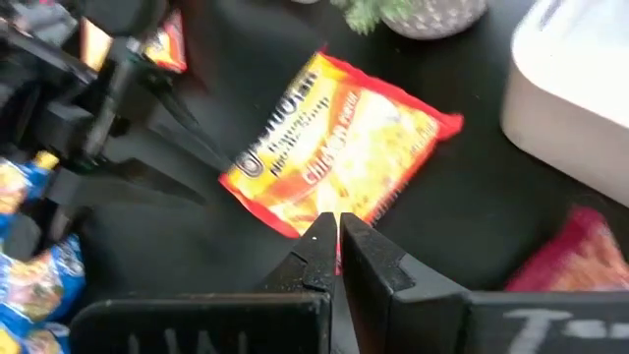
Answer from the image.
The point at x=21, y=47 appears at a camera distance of 157 mm.
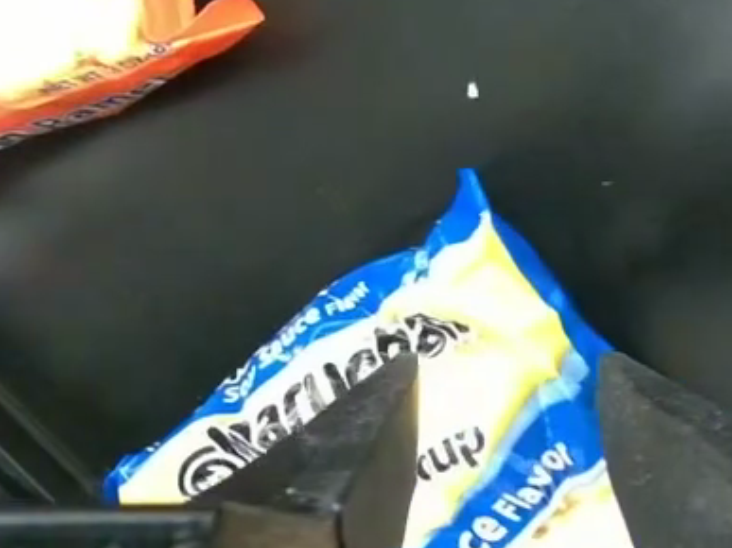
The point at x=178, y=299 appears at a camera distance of 179 mm.
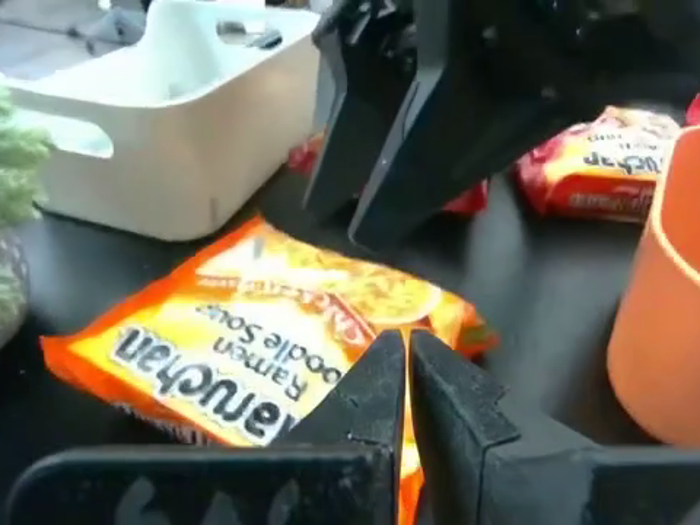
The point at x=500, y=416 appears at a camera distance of 65 mm.
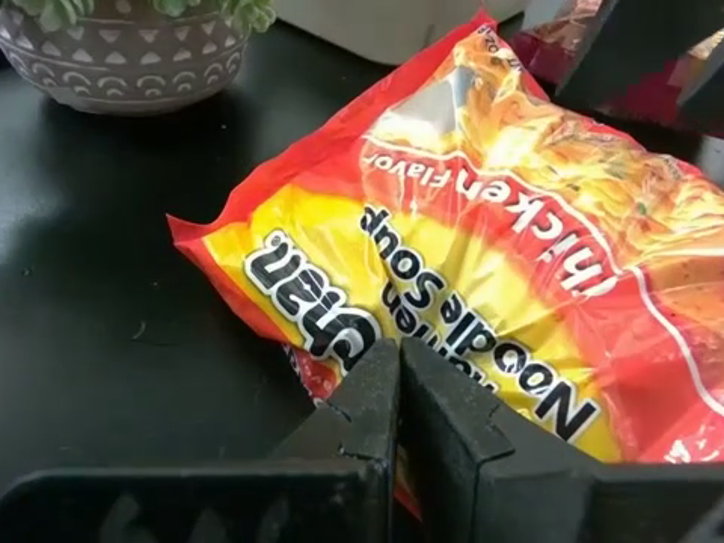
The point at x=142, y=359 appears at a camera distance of 116 mm.
